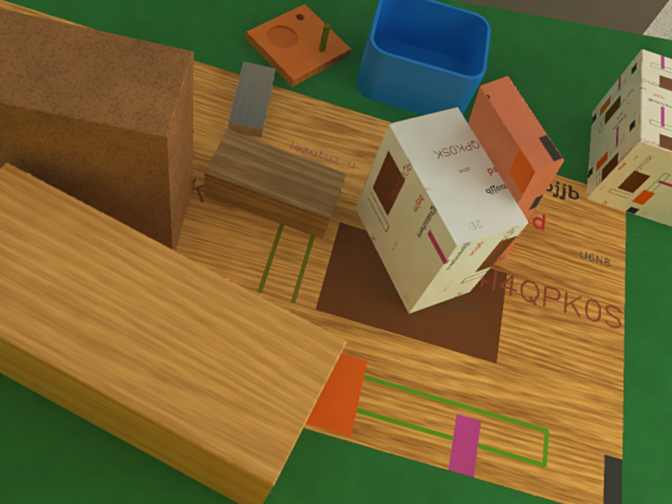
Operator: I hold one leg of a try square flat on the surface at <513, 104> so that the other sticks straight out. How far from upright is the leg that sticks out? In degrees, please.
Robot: 11
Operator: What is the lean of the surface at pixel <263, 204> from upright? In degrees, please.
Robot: 0
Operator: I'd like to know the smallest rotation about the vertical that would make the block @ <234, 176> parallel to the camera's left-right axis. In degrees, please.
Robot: 17
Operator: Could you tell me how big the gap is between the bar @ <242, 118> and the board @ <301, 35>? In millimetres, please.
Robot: 7
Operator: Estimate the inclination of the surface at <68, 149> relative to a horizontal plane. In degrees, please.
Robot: 90
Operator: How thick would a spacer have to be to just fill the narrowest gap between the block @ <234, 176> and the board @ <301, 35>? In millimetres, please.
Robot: 90
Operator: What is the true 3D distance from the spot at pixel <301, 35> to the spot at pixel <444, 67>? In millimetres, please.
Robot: 135
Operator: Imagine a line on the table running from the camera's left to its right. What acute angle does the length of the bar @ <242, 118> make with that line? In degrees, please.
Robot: 84
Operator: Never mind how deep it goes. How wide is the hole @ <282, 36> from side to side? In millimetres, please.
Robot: 27
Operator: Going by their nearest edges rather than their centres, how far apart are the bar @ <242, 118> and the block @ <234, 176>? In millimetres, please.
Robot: 22
